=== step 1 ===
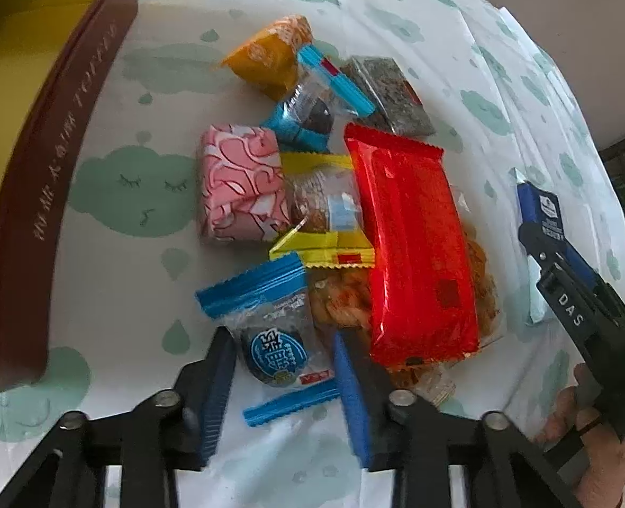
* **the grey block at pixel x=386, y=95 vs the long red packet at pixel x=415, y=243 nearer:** the long red packet
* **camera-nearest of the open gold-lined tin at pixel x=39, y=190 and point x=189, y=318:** the open gold-lined tin at pixel x=39, y=190
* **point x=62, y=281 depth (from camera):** 107 mm
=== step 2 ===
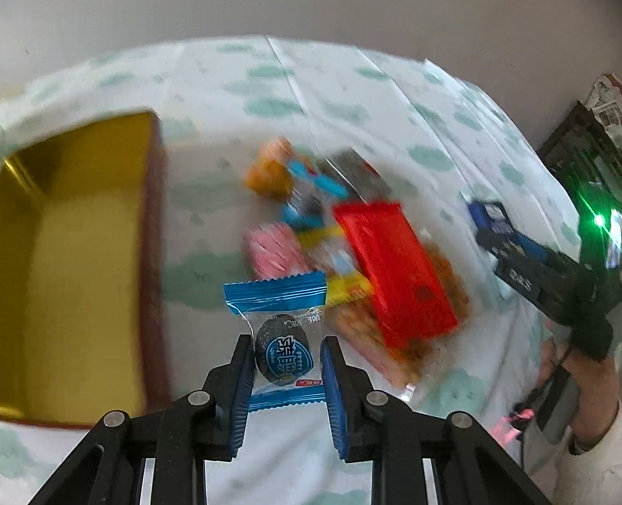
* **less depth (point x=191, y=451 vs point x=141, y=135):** point x=191, y=451
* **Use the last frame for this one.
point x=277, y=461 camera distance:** 138 mm
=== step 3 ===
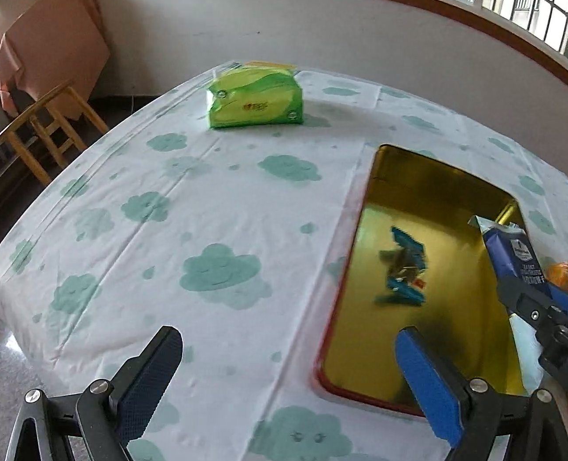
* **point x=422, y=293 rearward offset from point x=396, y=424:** 63 mm
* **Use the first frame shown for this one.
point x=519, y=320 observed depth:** 199 mm
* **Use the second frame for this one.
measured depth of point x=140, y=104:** 267 mm
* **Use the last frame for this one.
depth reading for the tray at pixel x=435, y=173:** 249 mm
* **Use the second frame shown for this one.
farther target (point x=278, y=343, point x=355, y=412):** point x=278, y=343
